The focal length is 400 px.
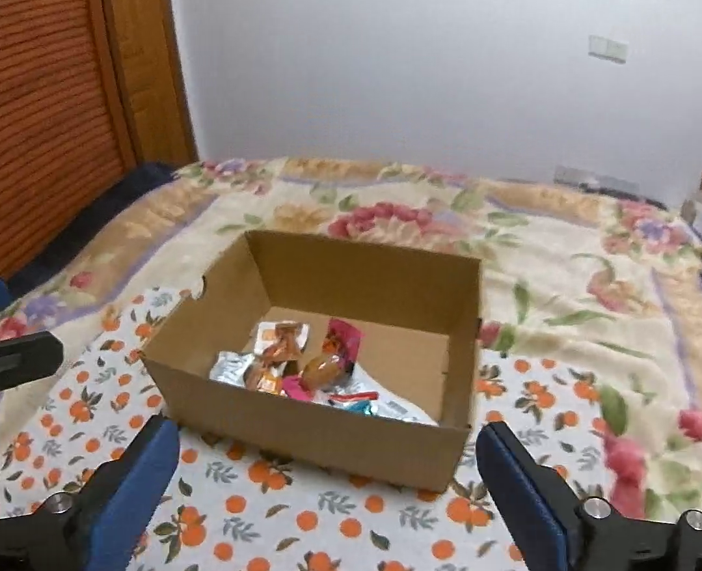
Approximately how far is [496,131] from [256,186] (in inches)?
44.55

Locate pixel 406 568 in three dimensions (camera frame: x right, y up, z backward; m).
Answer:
(0.053, -0.247, -0.287)

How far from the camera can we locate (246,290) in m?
0.518

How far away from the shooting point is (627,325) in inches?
21.49

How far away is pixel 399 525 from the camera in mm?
322

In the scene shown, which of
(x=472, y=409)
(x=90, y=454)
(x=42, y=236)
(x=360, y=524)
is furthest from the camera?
(x=42, y=236)

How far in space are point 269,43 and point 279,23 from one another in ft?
0.369

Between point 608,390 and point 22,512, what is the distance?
752 millimetres

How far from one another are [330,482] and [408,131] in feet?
5.285

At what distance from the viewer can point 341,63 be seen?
61.68 inches

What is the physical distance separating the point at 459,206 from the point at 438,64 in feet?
3.119

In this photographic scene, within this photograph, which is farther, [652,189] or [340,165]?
[652,189]

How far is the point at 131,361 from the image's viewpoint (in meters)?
0.494

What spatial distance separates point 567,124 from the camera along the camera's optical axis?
143.9cm

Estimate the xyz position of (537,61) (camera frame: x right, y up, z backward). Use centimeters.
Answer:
(77.0, 92.1, -132.4)

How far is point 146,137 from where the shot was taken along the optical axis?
1609 millimetres

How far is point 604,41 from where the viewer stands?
1.161 metres

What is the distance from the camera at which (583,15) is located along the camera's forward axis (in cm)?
113.2

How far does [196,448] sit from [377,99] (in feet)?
5.307

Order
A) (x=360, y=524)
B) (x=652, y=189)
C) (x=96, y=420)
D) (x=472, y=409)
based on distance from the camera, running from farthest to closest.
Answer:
1. (x=652, y=189)
2. (x=96, y=420)
3. (x=360, y=524)
4. (x=472, y=409)

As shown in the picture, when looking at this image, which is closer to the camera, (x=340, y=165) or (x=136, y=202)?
(x=136, y=202)

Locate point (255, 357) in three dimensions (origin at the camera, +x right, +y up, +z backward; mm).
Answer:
(-109, -82, -443)
